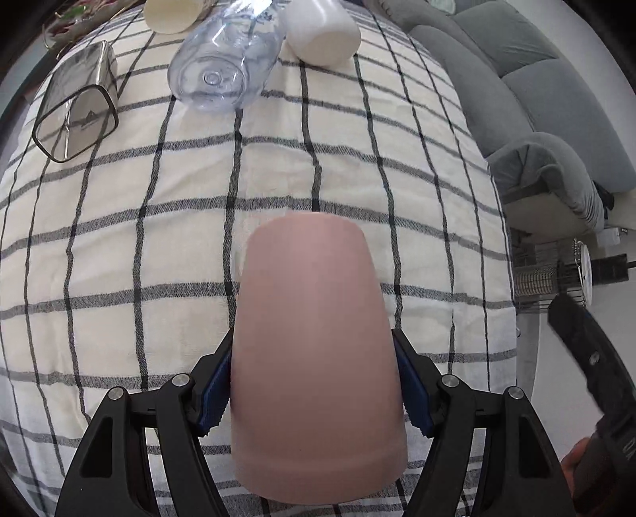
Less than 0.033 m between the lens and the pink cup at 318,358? No.
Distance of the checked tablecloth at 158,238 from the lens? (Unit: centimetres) Roughly 12.5 cm.
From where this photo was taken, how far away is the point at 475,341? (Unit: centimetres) Roughly 19.2 cm.
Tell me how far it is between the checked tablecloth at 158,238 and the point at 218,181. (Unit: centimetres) Roughly 5.2 cm.
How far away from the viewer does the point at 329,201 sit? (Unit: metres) Roughly 0.162 m.
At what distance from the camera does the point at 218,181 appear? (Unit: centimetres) Roughly 14.0 cm.
